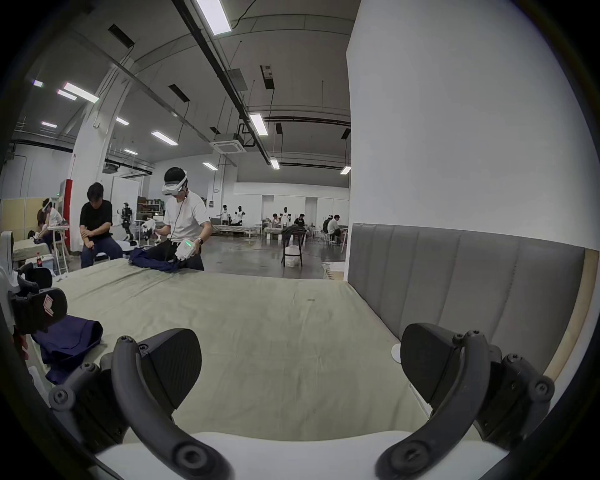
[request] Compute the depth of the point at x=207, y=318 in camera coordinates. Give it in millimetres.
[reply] around 554 mm
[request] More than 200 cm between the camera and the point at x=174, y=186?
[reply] nope
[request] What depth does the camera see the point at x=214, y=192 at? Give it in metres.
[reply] around 8.072 m
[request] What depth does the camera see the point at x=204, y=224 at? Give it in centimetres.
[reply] around 131.6 cm
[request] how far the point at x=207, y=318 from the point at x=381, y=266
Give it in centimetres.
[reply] around 70.8 cm
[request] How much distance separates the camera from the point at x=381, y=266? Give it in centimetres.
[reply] around 67.7 cm
